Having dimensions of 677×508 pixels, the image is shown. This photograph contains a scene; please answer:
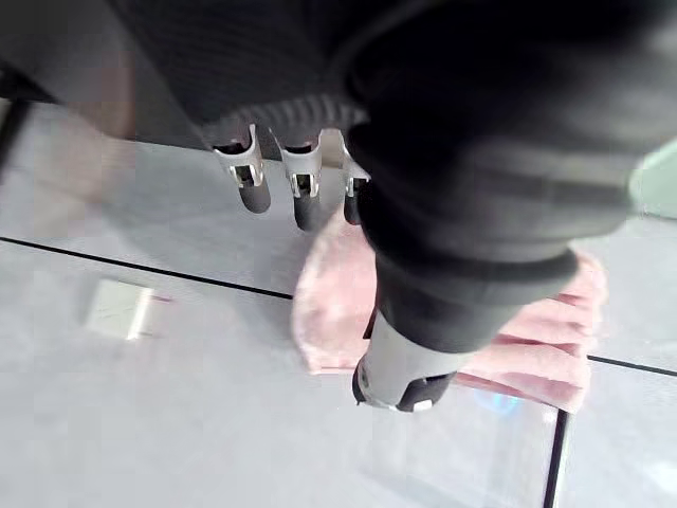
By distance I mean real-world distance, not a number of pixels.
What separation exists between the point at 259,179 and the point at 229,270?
14.56 inches

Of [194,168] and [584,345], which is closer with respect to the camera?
[584,345]

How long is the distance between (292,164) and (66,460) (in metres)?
0.720

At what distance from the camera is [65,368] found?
57.0cm

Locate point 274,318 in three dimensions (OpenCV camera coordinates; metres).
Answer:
(-0.114, 0.082, 0.488)

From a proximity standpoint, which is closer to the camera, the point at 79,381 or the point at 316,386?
the point at 316,386

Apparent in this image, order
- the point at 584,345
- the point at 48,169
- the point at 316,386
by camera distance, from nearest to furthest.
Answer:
1. the point at 584,345
2. the point at 316,386
3. the point at 48,169

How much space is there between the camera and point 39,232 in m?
0.562

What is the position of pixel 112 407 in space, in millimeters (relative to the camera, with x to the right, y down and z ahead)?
(-402, 243, 537)

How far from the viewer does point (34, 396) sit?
0.578 metres

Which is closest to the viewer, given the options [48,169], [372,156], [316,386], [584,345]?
[372,156]

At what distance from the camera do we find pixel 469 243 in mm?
62

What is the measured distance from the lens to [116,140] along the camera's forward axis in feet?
2.035

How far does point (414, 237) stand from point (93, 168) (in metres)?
0.769

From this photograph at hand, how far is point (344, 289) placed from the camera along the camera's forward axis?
442 millimetres

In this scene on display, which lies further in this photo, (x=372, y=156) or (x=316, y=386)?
(x=316, y=386)

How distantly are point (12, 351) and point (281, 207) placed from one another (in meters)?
0.591

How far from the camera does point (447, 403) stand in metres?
0.404

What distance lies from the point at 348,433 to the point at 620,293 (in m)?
0.410

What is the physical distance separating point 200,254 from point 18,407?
0.470 meters

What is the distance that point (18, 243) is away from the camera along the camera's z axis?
556mm

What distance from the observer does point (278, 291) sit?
0.493 metres

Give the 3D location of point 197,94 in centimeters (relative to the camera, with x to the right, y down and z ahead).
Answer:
(-3.0, -3.4, 6.2)
